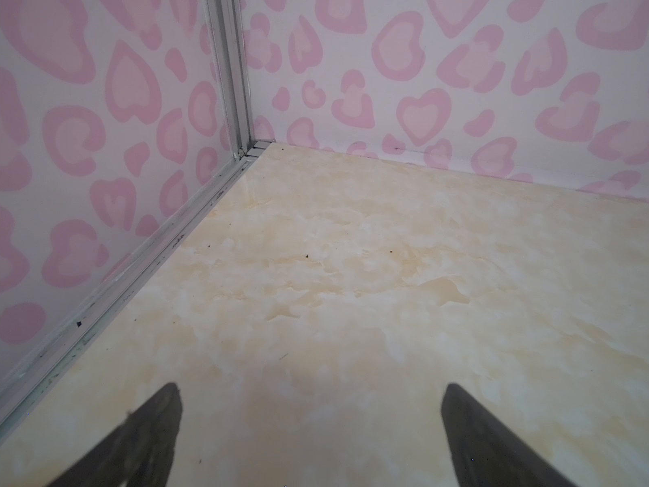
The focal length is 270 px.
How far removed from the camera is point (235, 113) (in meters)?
0.451

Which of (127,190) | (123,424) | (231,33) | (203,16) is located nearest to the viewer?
(123,424)

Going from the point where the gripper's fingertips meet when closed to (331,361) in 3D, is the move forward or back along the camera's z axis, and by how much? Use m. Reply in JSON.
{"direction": "forward", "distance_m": 0.109}

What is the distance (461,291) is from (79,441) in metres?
0.300

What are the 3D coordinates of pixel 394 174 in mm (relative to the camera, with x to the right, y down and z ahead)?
(98, -93, 396)

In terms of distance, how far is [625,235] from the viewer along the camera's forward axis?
1.056 feet

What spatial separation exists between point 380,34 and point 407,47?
40mm

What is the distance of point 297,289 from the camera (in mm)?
248

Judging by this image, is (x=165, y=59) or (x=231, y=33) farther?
(x=231, y=33)

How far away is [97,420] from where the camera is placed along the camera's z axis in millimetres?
167

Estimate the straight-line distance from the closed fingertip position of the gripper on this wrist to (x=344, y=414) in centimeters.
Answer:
10.3

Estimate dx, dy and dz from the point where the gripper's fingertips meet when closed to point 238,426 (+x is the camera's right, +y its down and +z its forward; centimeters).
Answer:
(-4.9, 5.8, 7.6)

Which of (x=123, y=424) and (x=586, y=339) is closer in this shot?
(x=123, y=424)

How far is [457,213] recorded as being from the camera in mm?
338

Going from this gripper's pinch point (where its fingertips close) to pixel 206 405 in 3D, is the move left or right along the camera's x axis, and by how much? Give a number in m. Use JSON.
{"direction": "left", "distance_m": 0.073}

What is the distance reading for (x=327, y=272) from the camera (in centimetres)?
26.3

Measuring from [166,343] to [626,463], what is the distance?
0.307m

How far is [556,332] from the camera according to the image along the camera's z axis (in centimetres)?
23.1

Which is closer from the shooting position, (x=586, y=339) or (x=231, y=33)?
(x=586, y=339)

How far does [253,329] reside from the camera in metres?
0.217

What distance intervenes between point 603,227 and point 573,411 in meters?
0.240

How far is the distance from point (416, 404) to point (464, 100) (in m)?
0.372

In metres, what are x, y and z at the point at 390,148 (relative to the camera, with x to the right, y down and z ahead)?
(0.105, -0.144, 0.450)

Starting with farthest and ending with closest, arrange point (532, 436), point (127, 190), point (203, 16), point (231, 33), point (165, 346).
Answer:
point (231, 33)
point (203, 16)
point (127, 190)
point (165, 346)
point (532, 436)

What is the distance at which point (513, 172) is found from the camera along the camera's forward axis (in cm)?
42.5

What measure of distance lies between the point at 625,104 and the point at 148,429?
536mm

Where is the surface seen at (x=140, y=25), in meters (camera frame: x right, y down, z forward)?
(-0.198, -0.219, 0.281)
